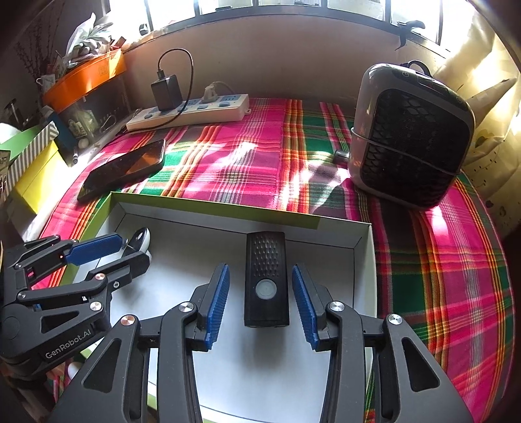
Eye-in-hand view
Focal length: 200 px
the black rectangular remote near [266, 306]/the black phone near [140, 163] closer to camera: black rectangular remote
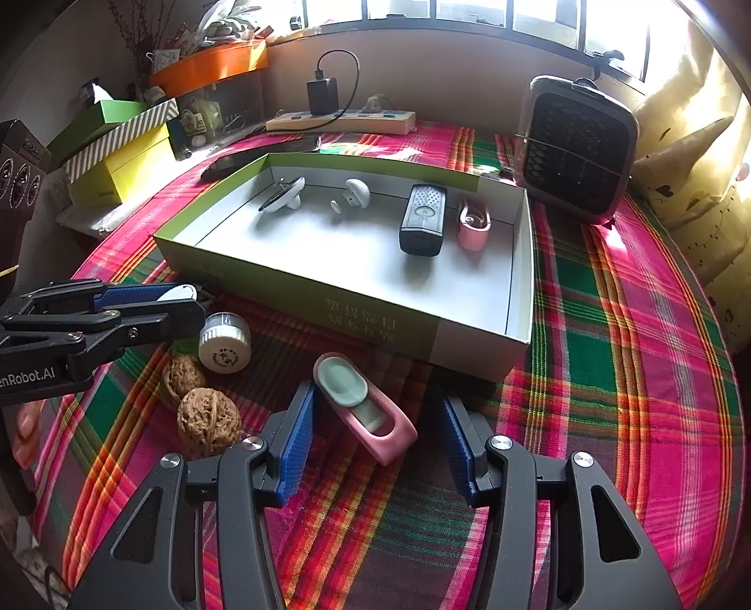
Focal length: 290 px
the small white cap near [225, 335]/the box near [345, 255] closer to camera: small white cap
